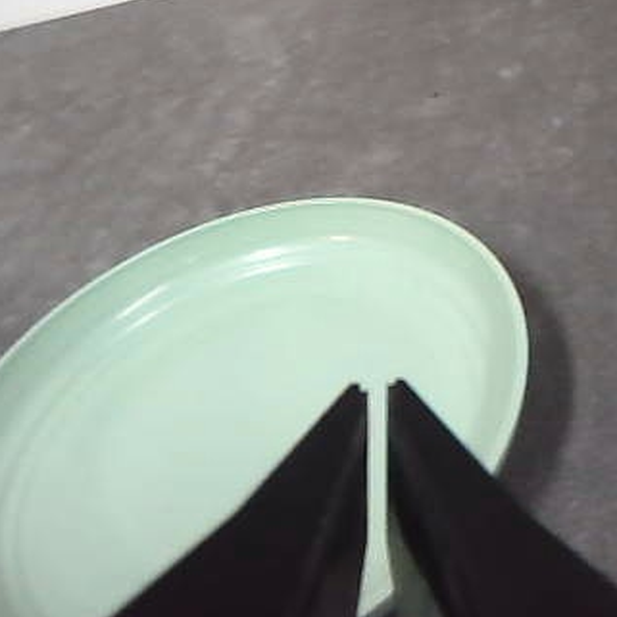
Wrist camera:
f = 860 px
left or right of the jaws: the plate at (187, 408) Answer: Left.
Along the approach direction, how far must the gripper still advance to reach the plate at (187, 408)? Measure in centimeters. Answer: Approx. 16.1 cm.
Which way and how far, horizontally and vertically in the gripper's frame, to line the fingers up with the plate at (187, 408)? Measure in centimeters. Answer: Left: 6.7 cm / down: 11.0 cm.
